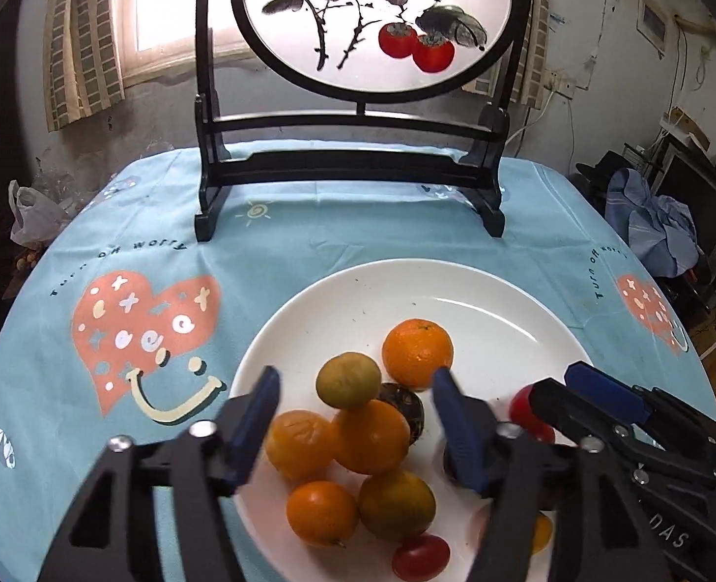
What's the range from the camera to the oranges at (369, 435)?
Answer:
The oranges at (369, 435) sits about 12.4cm away.
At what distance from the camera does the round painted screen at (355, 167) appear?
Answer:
Roughly 34.0cm.
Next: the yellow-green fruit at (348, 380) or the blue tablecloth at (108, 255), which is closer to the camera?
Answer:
That's the yellow-green fruit.
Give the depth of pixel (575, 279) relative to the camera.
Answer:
Pixel (575, 279) sits about 28.8cm away.
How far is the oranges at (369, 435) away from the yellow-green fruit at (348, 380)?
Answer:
Close to 3.3cm.
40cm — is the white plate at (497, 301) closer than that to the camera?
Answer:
yes
